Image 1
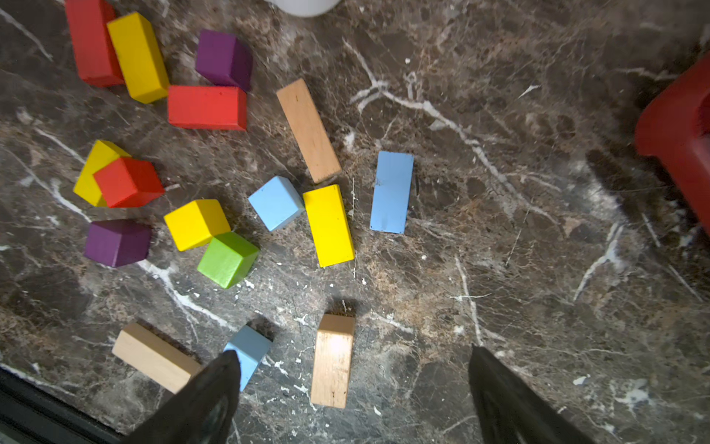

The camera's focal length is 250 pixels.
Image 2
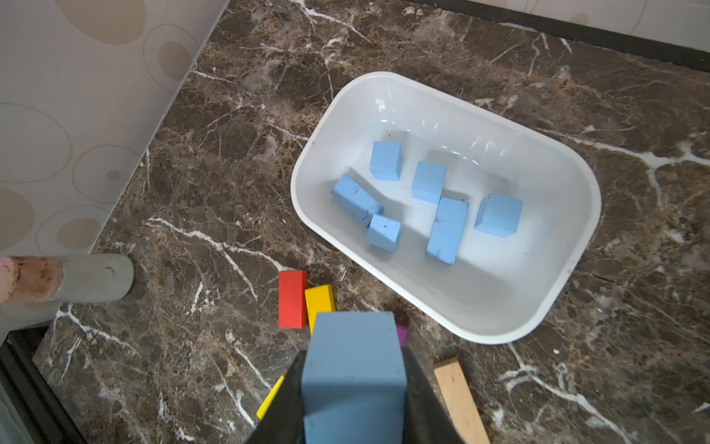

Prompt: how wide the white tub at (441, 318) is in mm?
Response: 165mm

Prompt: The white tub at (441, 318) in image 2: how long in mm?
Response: 246mm

